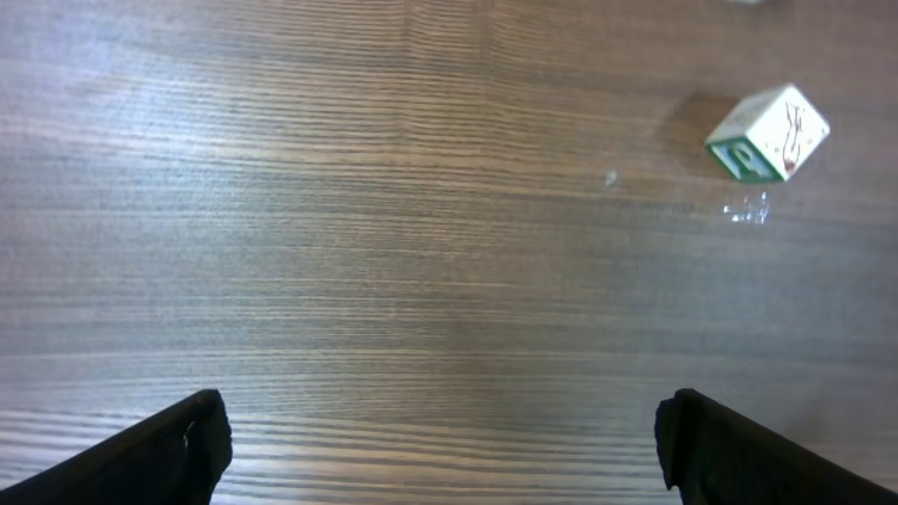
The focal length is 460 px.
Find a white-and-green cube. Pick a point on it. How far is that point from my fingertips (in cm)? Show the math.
Where the fingertips would meet: pixel (445, 415), depth ≈ 9.5 cm
White-and-green cube: pixel (772, 132), depth ≈ 19.8 cm
Forward = object depth - fingertip depth = 19.8 - 9.5 = 10.3 cm
Right of the fingertips ≈ 14.2 cm
Down from the fingertips ≈ -8.7 cm
Total distance = √(forward² + right² + down²) = √(10.3² + 14.2² + (-8.7)²) = 19.6 cm
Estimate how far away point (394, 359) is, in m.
0.224
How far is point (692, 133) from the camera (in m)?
0.226
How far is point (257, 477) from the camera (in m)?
0.224
